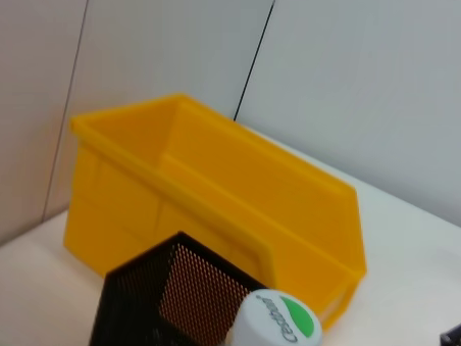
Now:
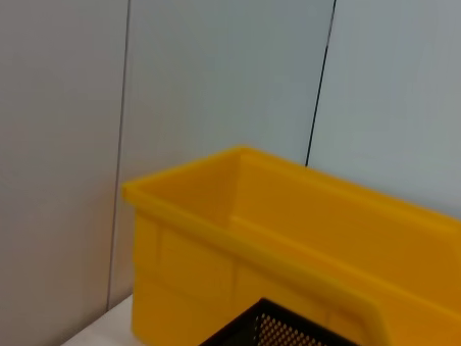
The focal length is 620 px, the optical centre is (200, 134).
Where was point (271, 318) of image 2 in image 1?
[185, 248]
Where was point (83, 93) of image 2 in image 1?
[46, 31]
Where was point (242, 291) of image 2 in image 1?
[164, 222]
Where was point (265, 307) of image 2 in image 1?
[181, 238]
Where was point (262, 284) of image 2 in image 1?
[181, 219]
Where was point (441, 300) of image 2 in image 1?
[325, 248]
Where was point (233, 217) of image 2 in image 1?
[164, 156]
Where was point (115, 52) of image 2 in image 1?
out of view
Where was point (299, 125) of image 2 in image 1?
[236, 76]
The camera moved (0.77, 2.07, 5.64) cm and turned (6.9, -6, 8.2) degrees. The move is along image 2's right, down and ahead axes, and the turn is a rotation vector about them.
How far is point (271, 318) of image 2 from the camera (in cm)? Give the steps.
In image 1: (185, 248)
Lens distortion: small
Corrected for the turn = (185, 248) rotated by (-6.9, 6, -8.2) degrees = (273, 324)
Shift in y = 324 - 318 = 6 px, too small to triangulate
Depth by eye ≈ 32.2 cm
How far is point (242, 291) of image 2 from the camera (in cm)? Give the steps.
In image 1: (164, 222)
Lens distortion: small
Corrected for the turn = (164, 222) rotated by (-6.9, 6, -8.2) degrees = (247, 299)
Shift in y = 299 - 291 = 8 px, too small to triangulate
Depth by eye ≈ 37.2 cm
